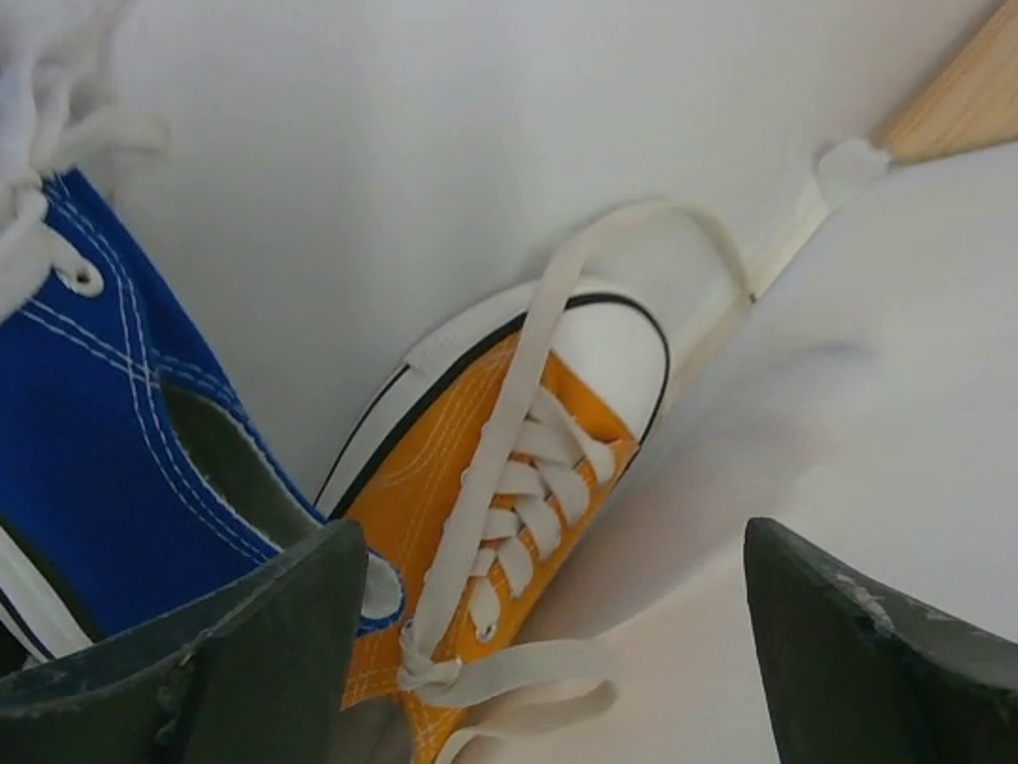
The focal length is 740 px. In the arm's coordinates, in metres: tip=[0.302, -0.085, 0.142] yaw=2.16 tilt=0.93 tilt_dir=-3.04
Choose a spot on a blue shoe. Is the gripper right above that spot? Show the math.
Blue shoe: pixel (119, 488)
Going straight down, the gripper lands at: (381, 474)
Gap right in the image ≈ -0.074 m
Gap up in the image ≈ 0.011 m
Image right, in the arm's axes = (cos(yaw), sin(yaw)) = (cos(2.16), sin(2.16)) = (-0.556, 0.831)
Image up, in the arm's axes = (-sin(yaw), cos(yaw)) = (-0.831, -0.556)
Move = gap right * image right + gap up * image up = -0.074 * (-0.556, 0.831) + 0.011 * (-0.831, -0.556) = (0.032, -0.068) m
New position = tip + move = (0.302, -0.085) + (0.032, -0.068) = (0.334, -0.153) m
Length of the move = sqrt(0.032^2 + (-0.068)^2) = 0.075 m
Lined up (within 0.02 m)? 0.075 >= 0.02, so no
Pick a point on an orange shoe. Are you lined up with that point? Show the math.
Orange shoe: pixel (478, 467)
Going straight down, the gripper lands at: (381, 474)
Gap right in the image ≈ 0.026 m
Gap up in the image ≈ 0.003 m
Image right, in the arm's axes = (cos(yaw), sin(yaw)) = (cos(2.16), sin(2.16)) = (-0.556, 0.831)
Image up, in the arm's axes = (-sin(yaw), cos(yaw)) = (-0.831, -0.556)
Move = gap right * image right + gap up * image up = 0.026 * (-0.556, 0.831) + 0.003 * (-0.831, -0.556) = (-0.017, 0.020) m
New position = tip + move = (0.302, -0.085) + (-0.017, 0.020) = (0.285, -0.065) m
Length of the move = sqrt((-0.017)^2 + 0.020^2) = 0.026 m
Lined up (within 0.02 m)? 0.026 >= 0.02, so no
